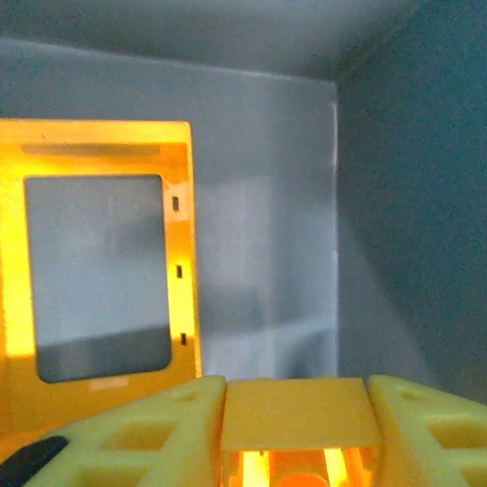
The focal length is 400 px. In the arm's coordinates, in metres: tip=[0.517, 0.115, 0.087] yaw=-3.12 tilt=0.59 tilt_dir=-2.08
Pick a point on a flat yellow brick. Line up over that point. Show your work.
Flat yellow brick: at (290, 410)
Spot straight below the gripper: (297, 395)
Gap right in the picture ≈ -0.004 m
Gap up in the picture ≈ 0.000 m
Picture right, in the arm's axes = (cos(yaw), sin(yaw)) = (cos(-3.12), sin(-3.12)) = (-1.000, -0.022)
Picture up, in the arm's axes = (-sin(yaw), cos(yaw)) = (0.022, -1.000)
Move = gap right · picture right + gap up · picture up = -0.004 · (-1.000, -0.022) + 0.000 · (0.022, -1.000) = (0.004, 0.000) m
New position = tip + move = (0.517, 0.115) + (0.004, 0.000) = (0.521, 0.115) m
Distance to move = √(0.004² + 0.000²) = 0.004 m
Lined up before moving (within 0.02 m)? 0.004 < 0.02, so yes
